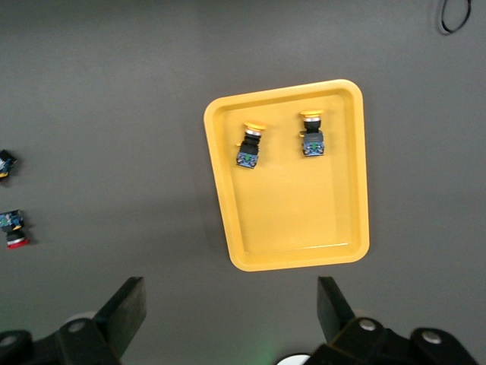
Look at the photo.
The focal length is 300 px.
Input: Teleop here, how wide is the yellow tray so I can set the jaws?
(a) 13 cm
(b) 27 cm
Output: b
Input: camera to the yellow tray distance pls
(a) 84 cm
(b) 57 cm
(c) 39 cm
(d) 26 cm
Output: b
